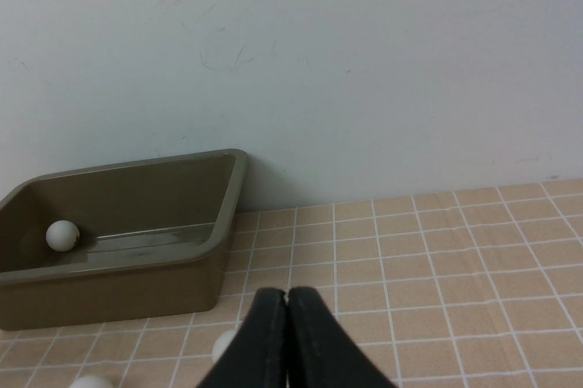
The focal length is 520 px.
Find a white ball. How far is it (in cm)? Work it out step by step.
Position in the image: (63, 232)
Edge pixels: (62, 220), (62, 251)
Span in pixels = 251 - 220 = 31 px
True span ≈ 3.9 cm
Distance from the camera = focal length · true span / span in pixels = 520 · 3.9 / 31 = 65.4 cm
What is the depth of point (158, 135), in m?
0.65
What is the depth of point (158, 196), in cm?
66.2
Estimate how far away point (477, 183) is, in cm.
62.9
